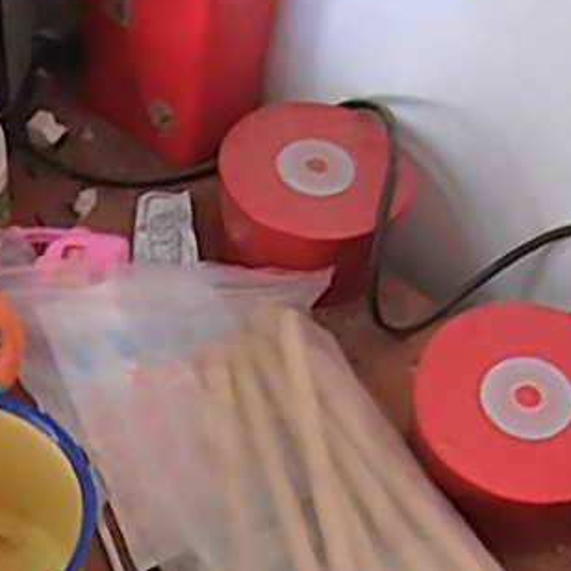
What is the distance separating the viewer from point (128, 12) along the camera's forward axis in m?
0.658

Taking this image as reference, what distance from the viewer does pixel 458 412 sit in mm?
526

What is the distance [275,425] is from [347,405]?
0.121 feet

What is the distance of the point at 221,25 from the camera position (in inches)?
25.26

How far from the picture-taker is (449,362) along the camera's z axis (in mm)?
541

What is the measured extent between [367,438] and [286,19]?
0.909 ft

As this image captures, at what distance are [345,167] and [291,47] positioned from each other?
11.0cm

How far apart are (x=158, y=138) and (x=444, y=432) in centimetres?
27.8

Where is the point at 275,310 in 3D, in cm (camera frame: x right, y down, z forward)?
(-0.6, 1.3, 59.1)

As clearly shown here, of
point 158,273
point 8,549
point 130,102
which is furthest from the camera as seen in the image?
point 130,102

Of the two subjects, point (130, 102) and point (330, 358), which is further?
point (130, 102)

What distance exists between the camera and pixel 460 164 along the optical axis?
2.140 ft

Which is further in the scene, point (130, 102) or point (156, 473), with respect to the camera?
point (130, 102)

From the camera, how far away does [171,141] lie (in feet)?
2.276

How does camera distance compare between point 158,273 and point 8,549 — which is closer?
point 8,549

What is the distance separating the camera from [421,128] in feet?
2.140

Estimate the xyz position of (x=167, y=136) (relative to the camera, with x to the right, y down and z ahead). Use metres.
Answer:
(-0.073, -0.092, 0.690)

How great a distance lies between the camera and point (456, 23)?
61.4 centimetres

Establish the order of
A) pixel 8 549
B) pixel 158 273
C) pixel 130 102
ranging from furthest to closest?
pixel 130 102 > pixel 158 273 > pixel 8 549

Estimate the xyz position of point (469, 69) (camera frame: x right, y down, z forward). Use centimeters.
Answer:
(10.0, -11.8, 62.2)

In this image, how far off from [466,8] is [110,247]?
0.229m

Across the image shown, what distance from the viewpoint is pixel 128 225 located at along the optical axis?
2.192ft

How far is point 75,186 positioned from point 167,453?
212mm
